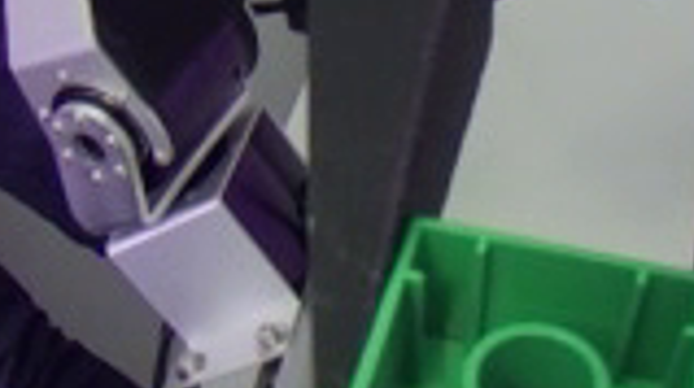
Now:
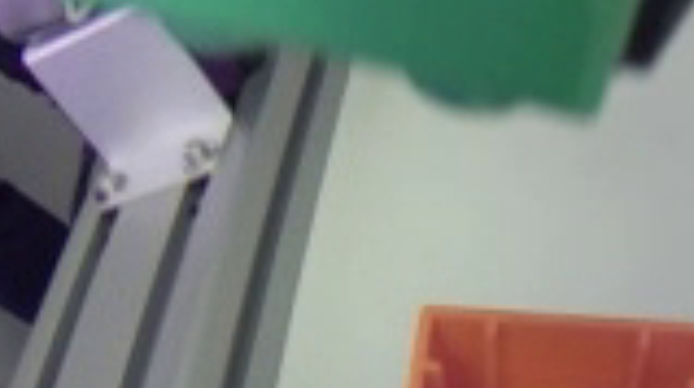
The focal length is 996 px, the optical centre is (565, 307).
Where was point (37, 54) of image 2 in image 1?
[116, 247]
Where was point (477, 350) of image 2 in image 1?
moved
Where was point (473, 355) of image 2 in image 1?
moved
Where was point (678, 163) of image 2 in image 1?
out of view
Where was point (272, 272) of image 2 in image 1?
out of view
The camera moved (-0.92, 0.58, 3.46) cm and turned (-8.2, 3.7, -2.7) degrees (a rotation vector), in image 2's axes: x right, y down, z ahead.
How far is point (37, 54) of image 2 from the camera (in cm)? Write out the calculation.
Match in image 1: (116, 247)
Lens distortion: too large to triangulate
Estimated depth ≈ 28.5 cm
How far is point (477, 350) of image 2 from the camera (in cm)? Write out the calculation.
Match in image 1: it moved, so can't triangulate
Estimated depth ≈ 11.7 cm
